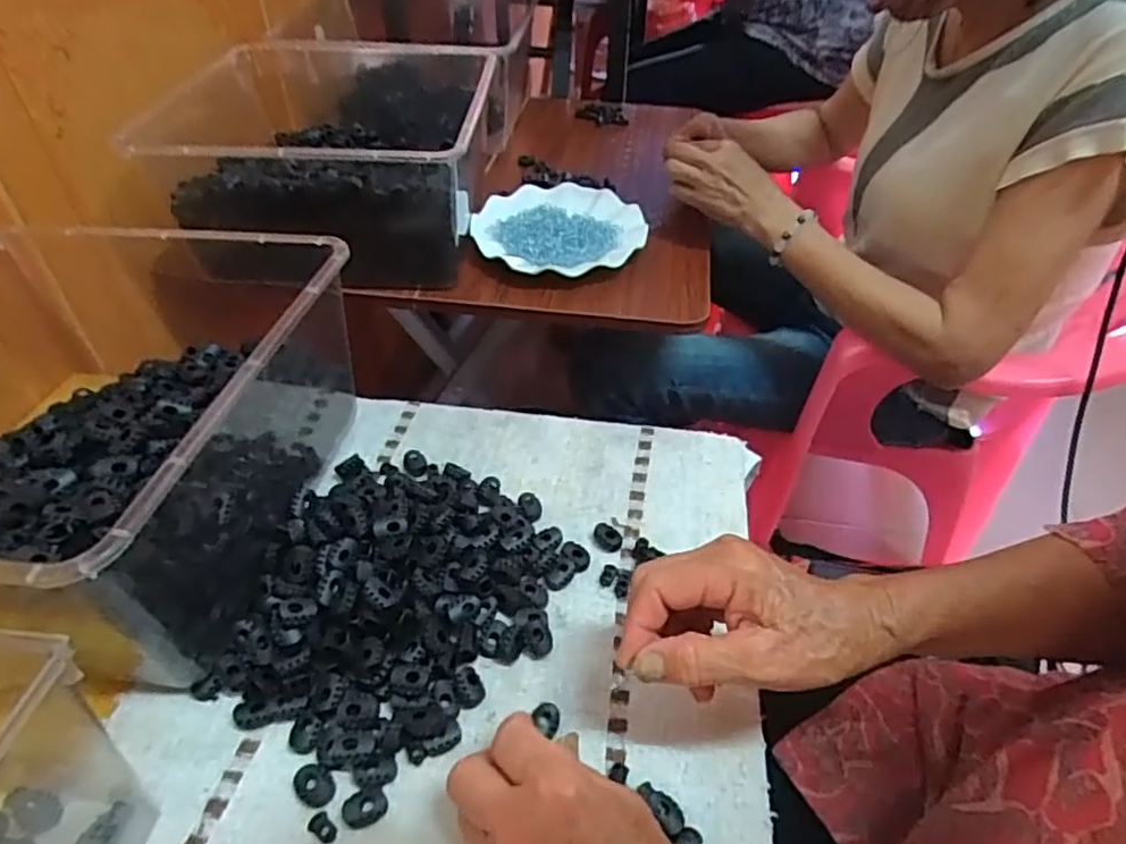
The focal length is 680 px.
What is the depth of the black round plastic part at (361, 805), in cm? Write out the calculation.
Edges: (341, 808), (388, 808)
True size: about 2.4 cm
Size in pixels = 388 - 341 = 47 px
Depth = focal length * true size / size in pixels = 680 * 2.4 / 47 = 34.7 cm
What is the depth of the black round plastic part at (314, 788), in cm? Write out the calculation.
Edges: (314, 763), (314, 808)
True size: about 2.4 cm
Size in pixels = 808 - 763 = 45 px
Depth = focal length * true size / size in pixels = 680 * 2.4 / 45 = 36.3 cm
